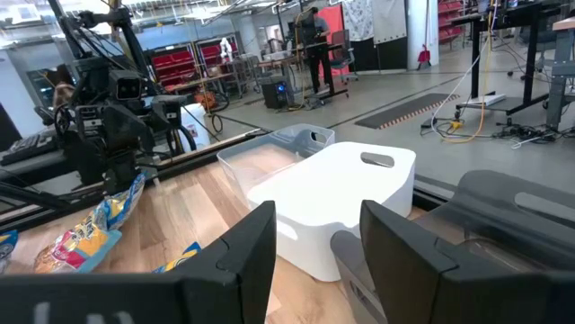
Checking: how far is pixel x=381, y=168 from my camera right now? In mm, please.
429 millimetres

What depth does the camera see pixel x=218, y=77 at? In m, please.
4.618 metres

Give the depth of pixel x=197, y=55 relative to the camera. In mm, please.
4475 millimetres

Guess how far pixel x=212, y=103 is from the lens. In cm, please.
456.0 centimetres

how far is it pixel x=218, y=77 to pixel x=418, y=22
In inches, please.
120.0 inches

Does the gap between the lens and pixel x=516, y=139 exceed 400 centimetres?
no

